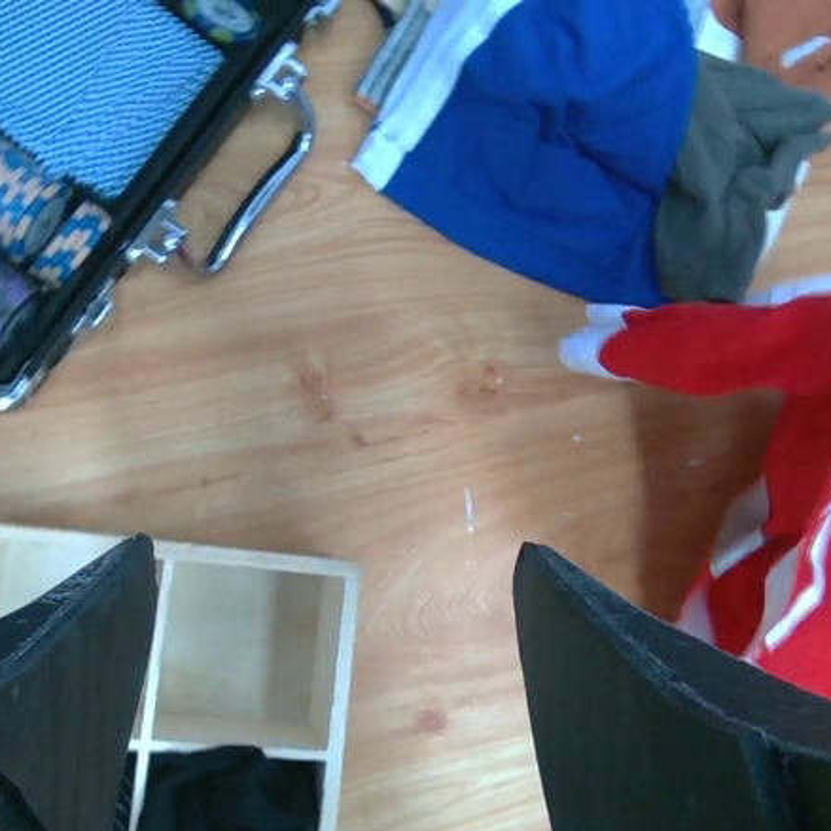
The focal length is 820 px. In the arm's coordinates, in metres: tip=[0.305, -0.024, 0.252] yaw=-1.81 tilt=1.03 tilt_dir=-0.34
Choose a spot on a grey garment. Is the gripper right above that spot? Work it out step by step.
Grey garment: at (760, 122)
Where the gripper would land: (255, 564)
Gap right in the picture ≈ 0.245 m
Gap up in the picture ≈ 0.222 m
Picture right, in the arm's axes = (cos(yaw), sin(yaw)) = (cos(-1.81), sin(-1.81)) = (-0.237, -0.972)
Picture up, in the arm's axes = (-sin(yaw), cos(yaw)) = (0.972, -0.237)
Move = gap right · picture right + gap up · picture up = 0.245 · (-0.237, -0.972) + 0.222 · (0.972, -0.237) = (0.158, -0.291) m
Goal = tip + move = (0.305, -0.024) + (0.158, -0.291) = (0.463, -0.315) m
Distance to move = √(0.158² + (-0.291)²) = 0.331 m
Lined up (within 0.02 m)? 0.331 ≥ 0.02, so no
